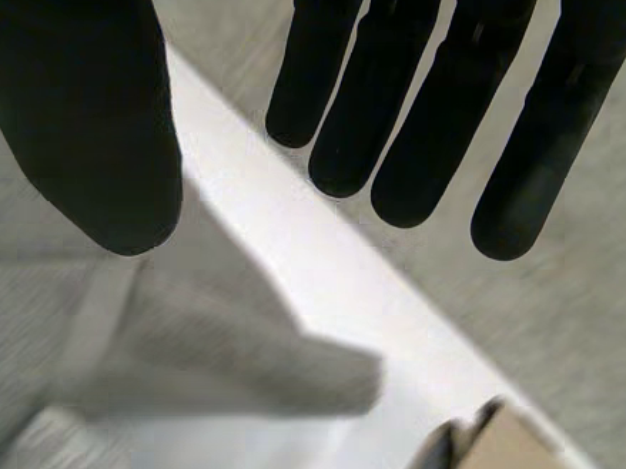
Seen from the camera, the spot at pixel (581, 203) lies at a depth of 57.4 centimeters.
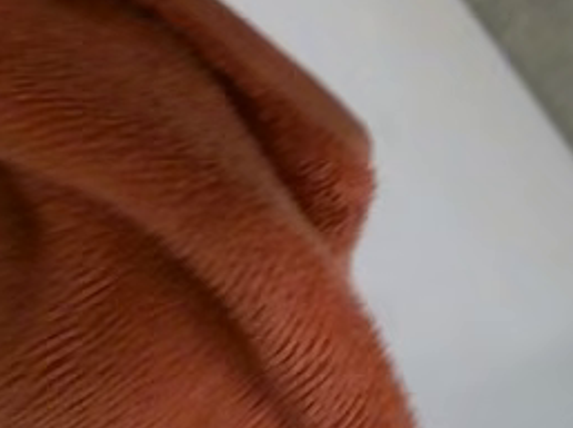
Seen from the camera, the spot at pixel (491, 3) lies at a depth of 65.9 centimeters.
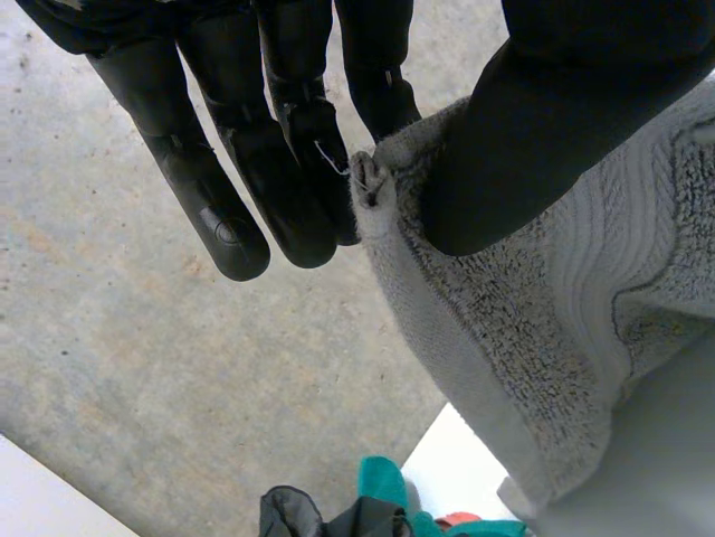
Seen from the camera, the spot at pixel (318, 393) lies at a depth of 62.5 centimeters.
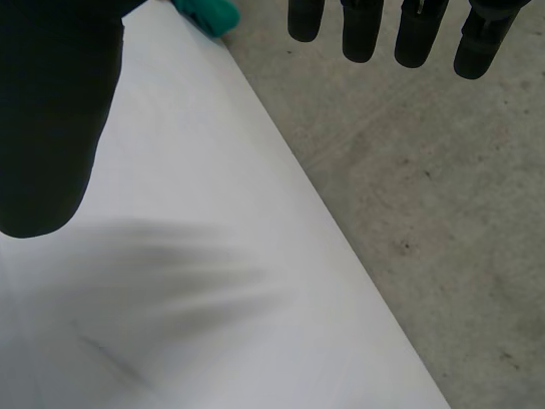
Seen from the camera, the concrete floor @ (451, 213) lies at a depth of 58.9 centimeters.
